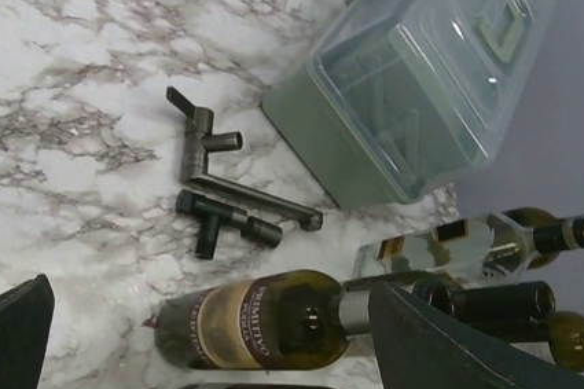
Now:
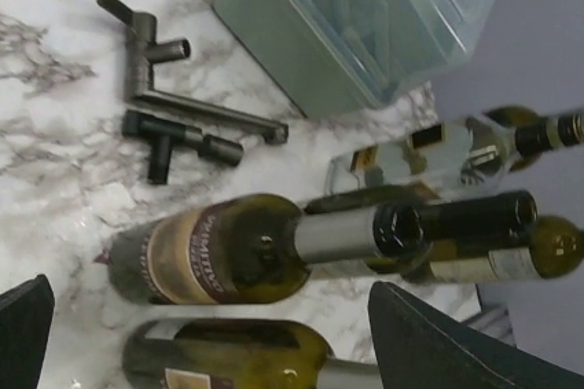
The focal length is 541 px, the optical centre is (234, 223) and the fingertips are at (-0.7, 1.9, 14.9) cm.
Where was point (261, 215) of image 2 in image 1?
[306, 289]
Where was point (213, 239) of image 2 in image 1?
[263, 308]
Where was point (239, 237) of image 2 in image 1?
[286, 307]
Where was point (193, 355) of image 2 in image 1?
out of view
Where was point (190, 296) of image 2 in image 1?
[236, 360]
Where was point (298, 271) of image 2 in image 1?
[339, 341]
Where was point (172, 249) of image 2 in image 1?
[223, 315]
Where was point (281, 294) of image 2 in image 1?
[321, 362]
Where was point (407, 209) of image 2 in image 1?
[440, 288]
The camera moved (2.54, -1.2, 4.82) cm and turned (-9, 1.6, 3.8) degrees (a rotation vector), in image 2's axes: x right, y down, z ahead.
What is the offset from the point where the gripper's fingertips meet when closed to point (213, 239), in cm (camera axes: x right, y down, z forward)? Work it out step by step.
In image 1: (263, 308)
Lens distortion: small
With the camera's turn undone = (263, 308) rotated by (9, -1.6, -3.8) degrees = (250, 221)
Parallax in x = 250 - 213 = 37 px
Pixels from centre = 250 - 234 = 16 px
Depth = (focal length * move right - pixels from centre * move ahead) / parallax = (541 * 2.54 - 16 * 4.82) / 37 = (1374.14 - 77.12) / 37 = 1297.02 / 37 = 35.1 cm
Right of the camera = (x - centre x) * depth / focal length = (213 - 234) * 35.1 / 541 = -1.4 cm
Down from the camera = (y - centre y) * depth / focal length = (239 - 223) * 35.1 / 541 = 1.0 cm
From the fingertips = (right, down, depth) - fingertips = (-1.4, 1.0, 35.1) - (-0.7, 1.9, 14.9) = (-0.7, -0.9, 20.2) cm
Would closing now pinch that exact spot? no
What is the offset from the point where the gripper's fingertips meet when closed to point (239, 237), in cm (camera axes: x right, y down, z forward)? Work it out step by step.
In image 1: (286, 307)
Lens distortion: small
With the camera's turn undone = (286, 307) rotated by (9, -1.6, -3.8) degrees = (273, 218)
Parallax in x = 273 - 239 = 34 px
Pixels from centre = 273 - 234 = 39 px
Depth = (focal length * move right - pixels from centre * move ahead) / parallax = (541 * 2.54 - 39 * 4.82) / 34 = (1374.14 - 187.98) / 34 = 1186.16 / 34 = 34.9 cm
Right of the camera = (x - centre x) * depth / focal length = (239 - 234) * 34.9 / 541 = 0.3 cm
Down from the camera = (y - centre y) * depth / focal length = (237 - 223) * 34.9 / 541 = 0.9 cm
From the fingertips = (right, down, depth) - fingertips = (0.3, 0.9, 34.9) - (-0.7, 1.9, 14.9) = (1.0, -1.0, 20.0) cm
Would closing now pinch that exact spot? no
